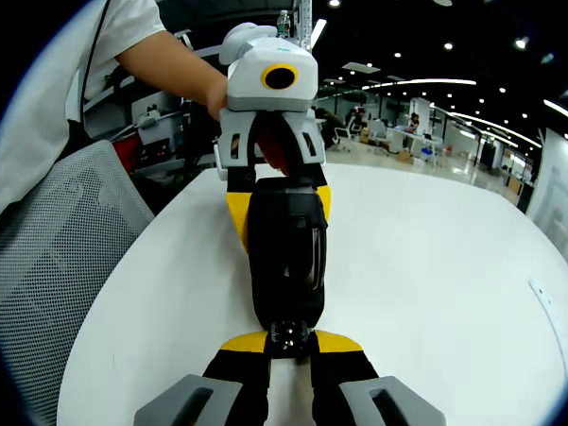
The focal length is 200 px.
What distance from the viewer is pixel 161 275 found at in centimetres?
16.2

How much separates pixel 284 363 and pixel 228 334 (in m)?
0.044

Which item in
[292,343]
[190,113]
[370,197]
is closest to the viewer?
[292,343]

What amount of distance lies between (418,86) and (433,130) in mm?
1393

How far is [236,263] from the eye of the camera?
7.20 inches

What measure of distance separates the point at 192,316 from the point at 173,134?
1.251 meters

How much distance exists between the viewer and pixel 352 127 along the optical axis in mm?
4735

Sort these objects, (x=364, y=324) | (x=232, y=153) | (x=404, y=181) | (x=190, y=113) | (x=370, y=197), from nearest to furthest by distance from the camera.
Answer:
(x=364, y=324), (x=232, y=153), (x=370, y=197), (x=404, y=181), (x=190, y=113)

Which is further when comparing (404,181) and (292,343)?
(404,181)

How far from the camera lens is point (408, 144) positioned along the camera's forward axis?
374.4 cm

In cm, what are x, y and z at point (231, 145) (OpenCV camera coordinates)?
(-4.5, -5.7, 15.9)

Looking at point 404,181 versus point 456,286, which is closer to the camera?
point 456,286

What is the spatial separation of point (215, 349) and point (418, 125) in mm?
5829

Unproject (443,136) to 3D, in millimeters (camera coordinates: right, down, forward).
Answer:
(4230, -2206, 3829)

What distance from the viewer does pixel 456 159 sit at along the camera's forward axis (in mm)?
3563

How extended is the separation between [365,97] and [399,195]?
5954mm

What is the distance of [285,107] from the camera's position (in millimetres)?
161

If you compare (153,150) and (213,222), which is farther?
(153,150)

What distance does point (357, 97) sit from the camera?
4834 millimetres

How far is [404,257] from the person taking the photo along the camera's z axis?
0.583ft

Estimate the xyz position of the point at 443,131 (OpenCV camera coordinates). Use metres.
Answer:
(4.245, -2.347, 3.805)

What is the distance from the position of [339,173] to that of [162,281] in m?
0.395

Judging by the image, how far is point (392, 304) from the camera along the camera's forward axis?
13.1cm
